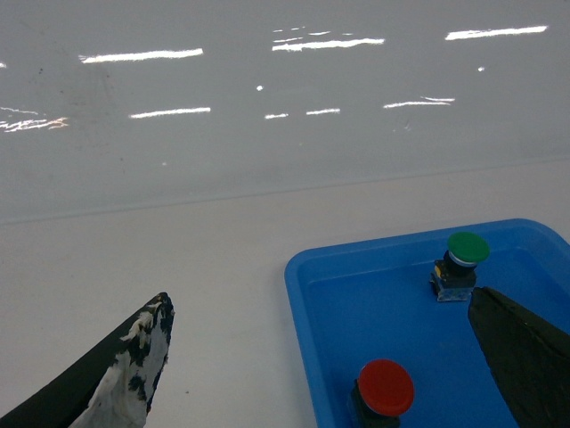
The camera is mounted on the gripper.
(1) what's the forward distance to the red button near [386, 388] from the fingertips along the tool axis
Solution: 3.2 in
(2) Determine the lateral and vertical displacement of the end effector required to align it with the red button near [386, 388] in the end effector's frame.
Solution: right: 2.2 in, down: 6.0 in
